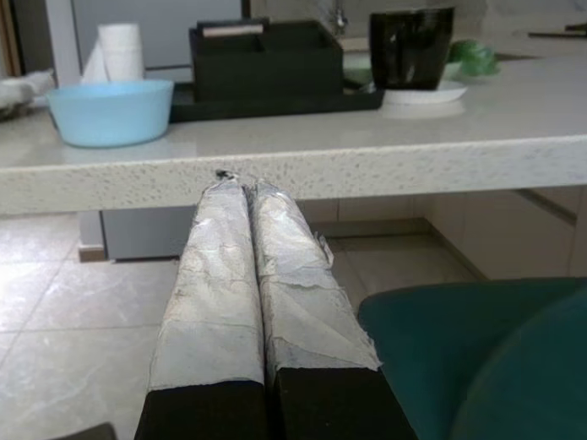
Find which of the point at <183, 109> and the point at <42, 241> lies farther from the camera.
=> The point at <42, 241>.
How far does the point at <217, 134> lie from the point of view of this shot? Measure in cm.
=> 51.4 cm.
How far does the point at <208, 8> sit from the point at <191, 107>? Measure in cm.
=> 153.4 cm.
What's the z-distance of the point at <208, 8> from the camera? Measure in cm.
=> 194.7 cm.
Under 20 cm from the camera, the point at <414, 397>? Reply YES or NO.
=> NO.
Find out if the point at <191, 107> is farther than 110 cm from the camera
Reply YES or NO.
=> NO.
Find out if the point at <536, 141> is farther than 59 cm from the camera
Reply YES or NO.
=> NO.
